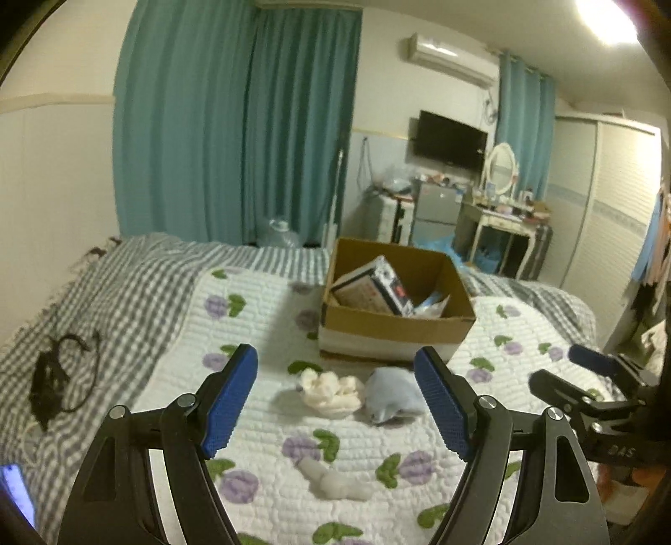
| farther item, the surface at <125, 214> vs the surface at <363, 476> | the surface at <125, 214> |
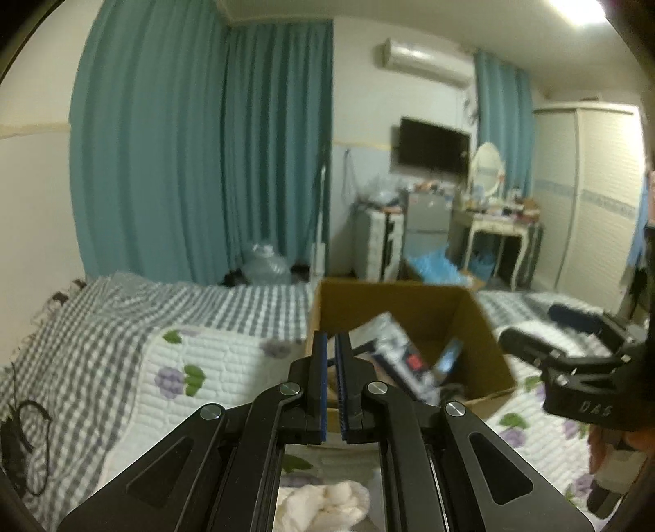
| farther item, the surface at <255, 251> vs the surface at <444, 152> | the surface at <444, 152> |
